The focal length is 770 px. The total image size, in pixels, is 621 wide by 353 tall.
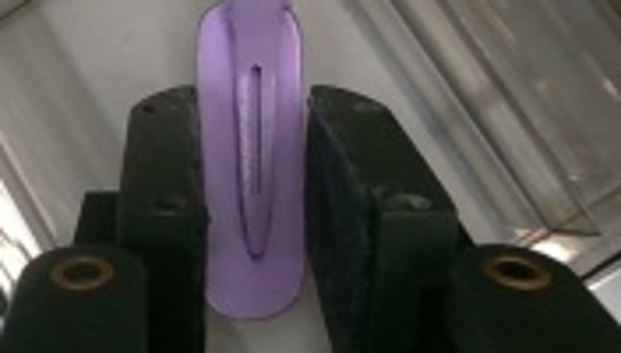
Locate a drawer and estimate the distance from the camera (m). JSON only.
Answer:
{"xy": [29, 68], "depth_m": 0.114}

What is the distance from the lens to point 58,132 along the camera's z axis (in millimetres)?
114

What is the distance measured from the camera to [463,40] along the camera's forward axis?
11.9 cm

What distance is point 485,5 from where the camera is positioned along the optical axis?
11.9 centimetres

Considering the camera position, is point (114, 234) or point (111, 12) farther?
point (111, 12)

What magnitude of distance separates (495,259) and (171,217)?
1.21 inches

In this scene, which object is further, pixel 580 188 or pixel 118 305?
pixel 580 188

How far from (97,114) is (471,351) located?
69 mm

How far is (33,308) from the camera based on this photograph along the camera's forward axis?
0.207 ft

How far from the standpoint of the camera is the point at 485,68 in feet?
0.391

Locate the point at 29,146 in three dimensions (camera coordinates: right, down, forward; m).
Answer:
(-0.043, -0.004, 0.113)

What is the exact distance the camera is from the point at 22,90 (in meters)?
0.114

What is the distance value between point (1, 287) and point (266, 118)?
0.051 metres

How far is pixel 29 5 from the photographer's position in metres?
0.114

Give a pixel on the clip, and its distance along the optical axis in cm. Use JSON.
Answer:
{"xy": [252, 153], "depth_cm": 9.3}

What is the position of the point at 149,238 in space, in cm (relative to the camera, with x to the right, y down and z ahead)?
(-1.6, 0.6, 7.3)

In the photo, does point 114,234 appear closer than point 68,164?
Yes

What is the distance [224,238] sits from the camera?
0.093m
